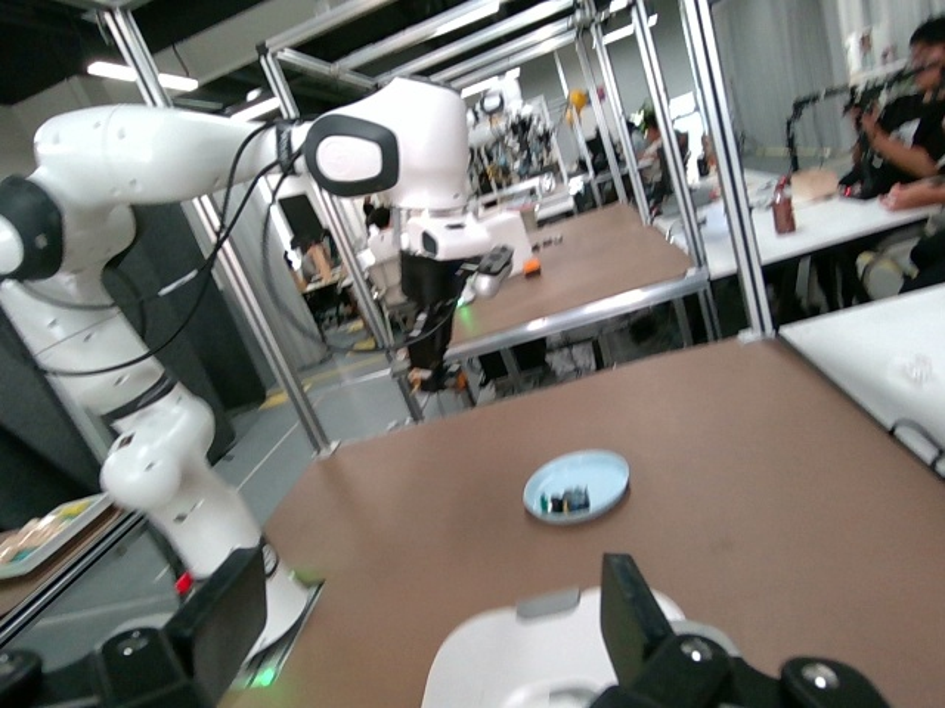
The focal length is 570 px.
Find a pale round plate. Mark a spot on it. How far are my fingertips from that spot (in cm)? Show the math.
Where the fingertips would meet: pixel (438, 564), depth ≈ 16.4 cm
Pale round plate: pixel (598, 471), depth ≈ 100.9 cm
Forward = object depth - fingertip depth = 100.9 - 16.4 = 84.5 cm
Right of the fingertips ≈ 22.7 cm
Down from the fingertips ≈ 14.3 cm
Straight-line distance = sqrt(forward^2 + right^2 + down^2) = sqrt(84.5^2 + 22.7^2 + 14.3^2) = 88.7 cm
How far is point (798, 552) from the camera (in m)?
0.708
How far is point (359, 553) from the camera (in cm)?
104.4
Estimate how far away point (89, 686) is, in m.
0.097
